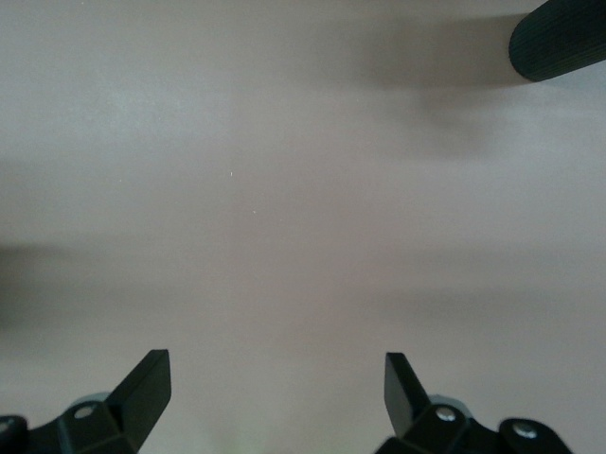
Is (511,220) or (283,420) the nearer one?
(511,220)

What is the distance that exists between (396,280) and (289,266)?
0.174 m

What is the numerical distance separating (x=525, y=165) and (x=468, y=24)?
22.5 centimetres

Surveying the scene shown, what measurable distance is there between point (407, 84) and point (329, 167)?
16.7cm

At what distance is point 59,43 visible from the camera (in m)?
0.533

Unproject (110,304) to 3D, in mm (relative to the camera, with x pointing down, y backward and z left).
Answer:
(127, -608, 326)

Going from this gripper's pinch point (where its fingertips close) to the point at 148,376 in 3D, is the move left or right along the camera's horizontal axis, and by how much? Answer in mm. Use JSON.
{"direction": "left", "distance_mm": 44}

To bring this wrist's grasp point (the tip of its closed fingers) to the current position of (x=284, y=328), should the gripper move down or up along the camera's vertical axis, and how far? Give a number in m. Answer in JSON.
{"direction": "down", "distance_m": 0.108}

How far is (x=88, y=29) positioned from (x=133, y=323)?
0.458m

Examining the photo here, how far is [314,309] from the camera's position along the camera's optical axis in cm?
60.4

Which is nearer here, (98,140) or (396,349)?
(98,140)

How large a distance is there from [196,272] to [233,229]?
96 millimetres

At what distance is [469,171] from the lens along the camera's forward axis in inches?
21.98

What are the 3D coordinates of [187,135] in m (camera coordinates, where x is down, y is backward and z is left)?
(-0.141, -0.555, 0.178)

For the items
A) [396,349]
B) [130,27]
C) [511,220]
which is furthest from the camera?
[396,349]

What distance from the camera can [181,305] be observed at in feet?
1.990

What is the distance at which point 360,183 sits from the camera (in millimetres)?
564

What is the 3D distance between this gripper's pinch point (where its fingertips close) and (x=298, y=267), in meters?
0.427

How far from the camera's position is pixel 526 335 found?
60.6 centimetres

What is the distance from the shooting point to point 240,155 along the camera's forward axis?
559 millimetres

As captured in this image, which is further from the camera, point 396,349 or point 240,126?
point 396,349

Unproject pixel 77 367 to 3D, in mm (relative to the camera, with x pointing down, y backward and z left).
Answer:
(242, -631, 397)

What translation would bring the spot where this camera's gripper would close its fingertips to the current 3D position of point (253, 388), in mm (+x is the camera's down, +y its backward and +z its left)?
(218, -469, 80)

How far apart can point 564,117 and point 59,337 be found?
0.885 m

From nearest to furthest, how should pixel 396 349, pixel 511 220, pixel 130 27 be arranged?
pixel 130 27 < pixel 511 220 < pixel 396 349

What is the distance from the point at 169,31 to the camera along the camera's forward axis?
52.8 centimetres

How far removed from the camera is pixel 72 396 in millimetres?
641
